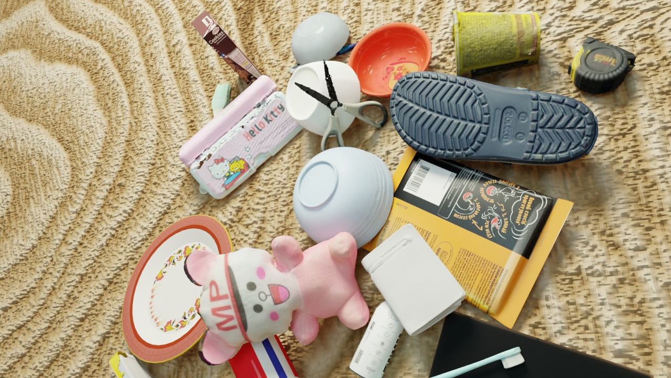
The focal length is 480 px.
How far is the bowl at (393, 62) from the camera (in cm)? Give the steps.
Edge pixels: (361, 91), (429, 39)
Actual span ~ 13.1 cm
Span in pixels = sqrt((429 - 361)**2 + (91 - 39)**2) = 86 px
Distance = focal length * actual span / span in pixels = 480 * 13.1 / 86 = 73.1 cm
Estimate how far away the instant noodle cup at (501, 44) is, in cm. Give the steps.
Edge pixels: (454, 44), (540, 44)
Actual span ~ 11.7 cm
Span in pixels = 540 - 454 = 86 px
Distance = focal length * actual span / span in pixels = 480 * 11.7 / 86 = 65.3 cm
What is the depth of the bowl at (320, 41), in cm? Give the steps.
Edge pixels: (291, 36), (349, 36)
Actual span ~ 9.6 cm
Span in pixels = 349 - 291 = 58 px
Distance = focal length * actual span / span in pixels = 480 * 9.6 / 58 = 79.4 cm
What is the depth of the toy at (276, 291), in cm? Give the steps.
Edge pixels: (198, 310), (357, 281)
Actual span ~ 19.9 cm
Span in pixels = sqrt((357 - 198)**2 + (310 - 281)**2) = 162 px
Distance = focal length * actual span / span in pixels = 480 * 19.9 / 162 = 59.0 cm
